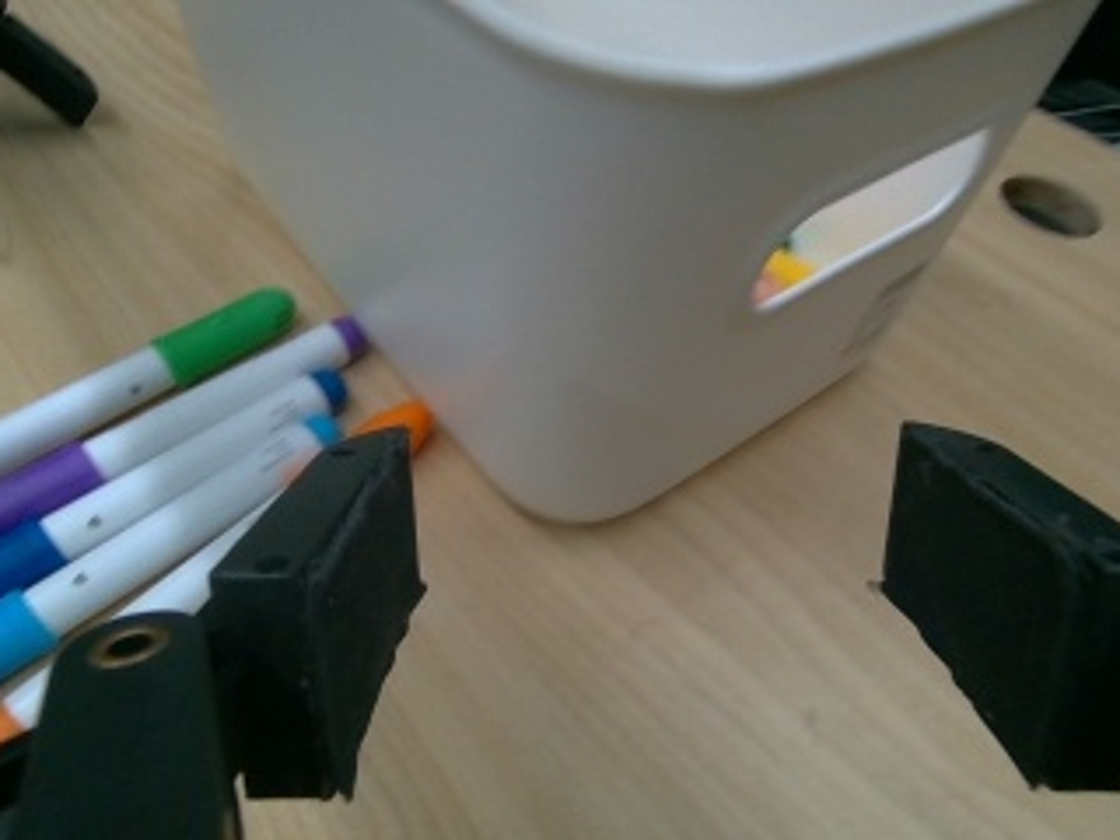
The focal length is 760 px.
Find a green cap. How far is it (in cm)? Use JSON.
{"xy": [197, 348], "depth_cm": 24.1}
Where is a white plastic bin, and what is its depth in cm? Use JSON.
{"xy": [540, 166], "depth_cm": 12.9}
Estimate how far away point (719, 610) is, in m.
0.221
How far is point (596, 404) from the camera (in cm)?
17.6
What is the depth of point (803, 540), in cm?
23.8
